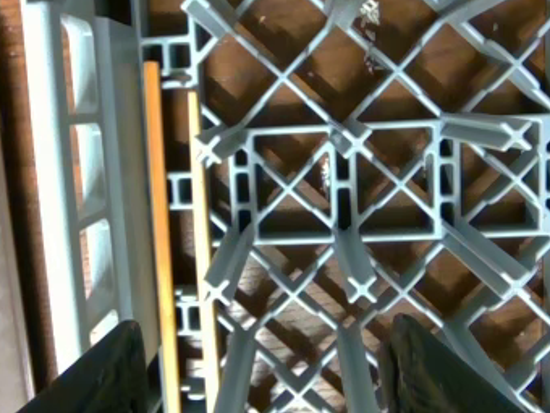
<question>How far does the camera sit from point (499, 353)? [mm] Answer in JSON.</question>
<answer>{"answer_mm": 286}</answer>
<question>How far does the camera sit from point (481, 191)? [mm] Answer in JSON.</question>
<answer>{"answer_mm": 262}</answer>
<question>How far does the camera sit from point (2, 138)? [mm] Answer in JSON.</question>
<answer>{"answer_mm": 276}</answer>
<question>How far does the camera sit from point (293, 221)? [mm] Answer in JSON.</question>
<answer>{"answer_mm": 268}</answer>
